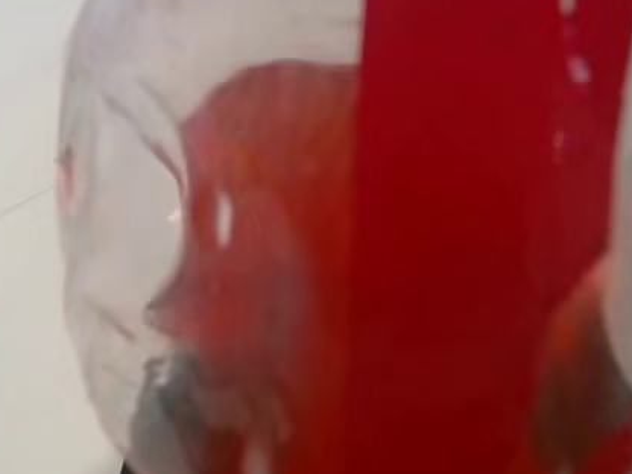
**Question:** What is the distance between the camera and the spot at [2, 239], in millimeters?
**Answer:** around 203 millimeters

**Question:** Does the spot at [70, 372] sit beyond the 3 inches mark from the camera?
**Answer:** yes

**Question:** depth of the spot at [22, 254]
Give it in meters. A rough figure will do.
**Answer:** around 0.20 meters

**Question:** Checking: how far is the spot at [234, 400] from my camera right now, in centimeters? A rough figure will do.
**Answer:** around 10 centimeters

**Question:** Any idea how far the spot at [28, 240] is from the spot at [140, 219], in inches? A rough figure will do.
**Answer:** around 2 inches

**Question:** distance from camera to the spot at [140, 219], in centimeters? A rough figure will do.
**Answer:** around 19 centimeters

